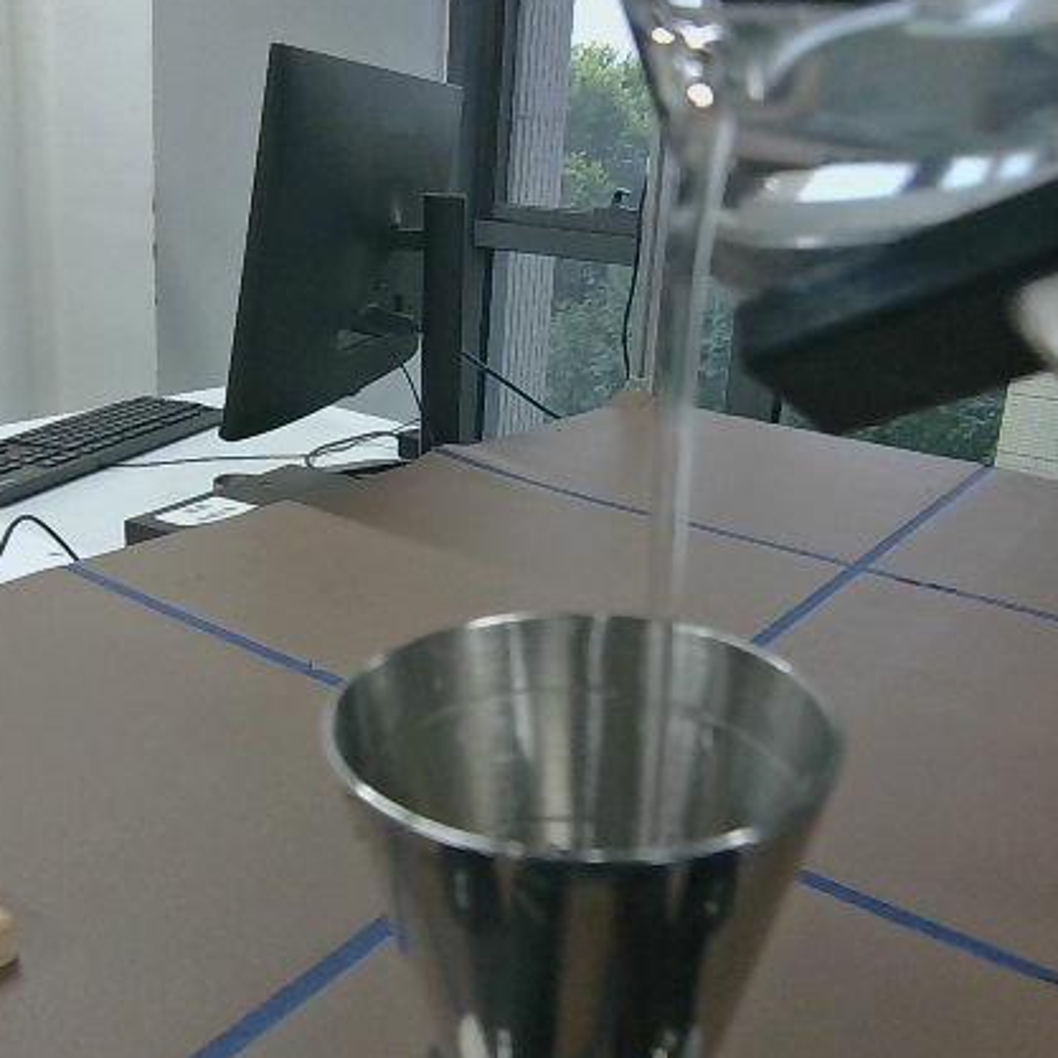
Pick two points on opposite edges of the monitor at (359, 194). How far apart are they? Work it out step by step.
Physical span ≈ 31.3 cm
Opposite edges: (332, 403), (377, 66)
Span in pixels = √((377 − 332)² + (403 − 66)²) = 340 px
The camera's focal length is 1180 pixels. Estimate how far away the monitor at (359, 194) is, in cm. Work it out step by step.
Distance from the camera = focal length × physical span ÷ span in pixels = 1180 × 31.3 ÷ 340 = 108.6 cm
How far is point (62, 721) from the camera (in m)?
0.584
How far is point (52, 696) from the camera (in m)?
0.609
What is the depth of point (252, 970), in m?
0.421
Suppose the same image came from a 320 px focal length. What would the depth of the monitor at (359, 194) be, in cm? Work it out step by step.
Distance from the camera = focal length × physical span ÷ span in pixels = 320 × 31.3 ÷ 340 = 29.5 cm
